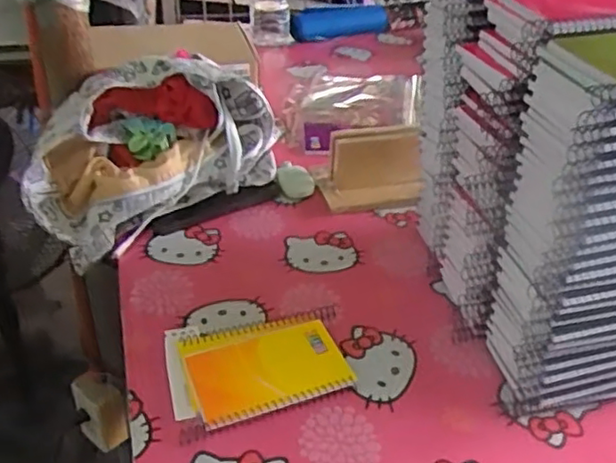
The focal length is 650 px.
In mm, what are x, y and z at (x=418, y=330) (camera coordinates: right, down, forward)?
(105, 94, 616)

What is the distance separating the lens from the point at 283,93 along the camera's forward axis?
3.560 feet

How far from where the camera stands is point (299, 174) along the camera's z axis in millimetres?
817

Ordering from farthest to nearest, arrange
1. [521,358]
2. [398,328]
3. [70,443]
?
[70,443], [398,328], [521,358]

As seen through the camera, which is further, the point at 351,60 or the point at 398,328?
the point at 351,60

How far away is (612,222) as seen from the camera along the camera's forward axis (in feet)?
1.45

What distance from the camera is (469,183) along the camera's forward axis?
0.54 metres

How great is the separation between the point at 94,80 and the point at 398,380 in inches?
19.44

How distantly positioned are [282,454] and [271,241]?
27.6cm

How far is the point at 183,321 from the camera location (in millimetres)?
629

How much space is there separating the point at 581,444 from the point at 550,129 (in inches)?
9.86

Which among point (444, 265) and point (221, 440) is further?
point (444, 265)

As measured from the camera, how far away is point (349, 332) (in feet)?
2.02

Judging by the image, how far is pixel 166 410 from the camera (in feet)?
1.75

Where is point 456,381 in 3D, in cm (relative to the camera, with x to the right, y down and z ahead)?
(13.1, 13.2, 57.1)

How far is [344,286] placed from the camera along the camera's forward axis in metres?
0.68

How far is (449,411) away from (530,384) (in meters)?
0.07

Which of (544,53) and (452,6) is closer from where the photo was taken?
(544,53)

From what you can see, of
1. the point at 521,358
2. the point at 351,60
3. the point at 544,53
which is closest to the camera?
the point at 544,53

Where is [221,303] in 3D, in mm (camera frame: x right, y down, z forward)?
(-87, 72, 648)

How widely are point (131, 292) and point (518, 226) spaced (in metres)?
0.38

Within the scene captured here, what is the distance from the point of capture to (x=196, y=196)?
781 mm

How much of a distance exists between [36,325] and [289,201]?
108.8 cm
